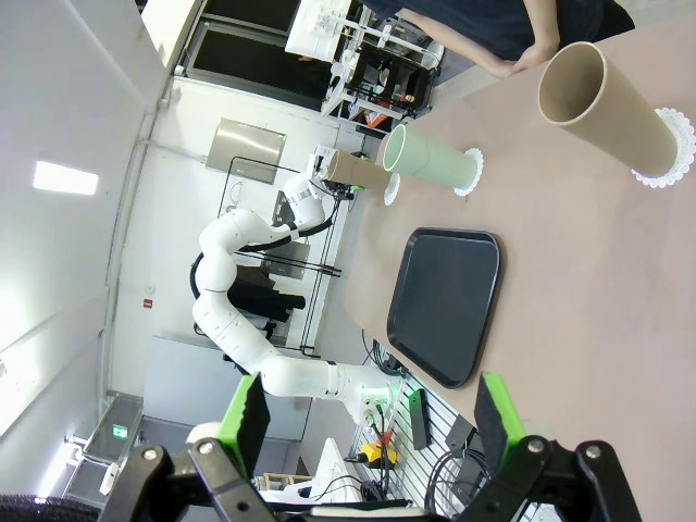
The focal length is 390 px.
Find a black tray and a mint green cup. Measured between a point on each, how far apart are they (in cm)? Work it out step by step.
Black tray: at (438, 320), depth ≈ 70.3 cm
Mint green cup: at (414, 154), depth ≈ 64.2 cm
Gap in the image plane ≈ 29.5 cm
Depth gap = 70.3 − 64.2 = 6.1 cm
Total distance = √(gap in the image plane² + depth gap²) = √(29.5² + 6.1²) = 30.1 cm
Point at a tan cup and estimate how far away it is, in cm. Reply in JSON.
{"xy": [622, 116], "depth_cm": 25.4}
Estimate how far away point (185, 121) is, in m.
4.117
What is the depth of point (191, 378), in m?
4.119
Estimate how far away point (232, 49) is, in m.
4.166
